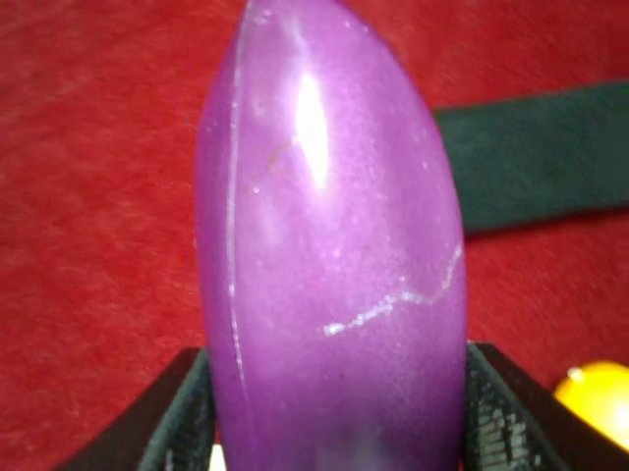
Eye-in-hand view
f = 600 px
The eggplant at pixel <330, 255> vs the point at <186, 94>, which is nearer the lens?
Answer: The eggplant at pixel <330, 255>
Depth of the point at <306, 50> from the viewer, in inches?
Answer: Roughly 3.6 in
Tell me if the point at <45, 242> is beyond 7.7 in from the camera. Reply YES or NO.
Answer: YES
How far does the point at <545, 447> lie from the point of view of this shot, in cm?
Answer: Roughly 9.3 cm
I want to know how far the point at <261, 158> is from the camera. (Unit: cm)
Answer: Roughly 9.2 cm
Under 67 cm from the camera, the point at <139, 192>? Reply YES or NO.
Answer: YES
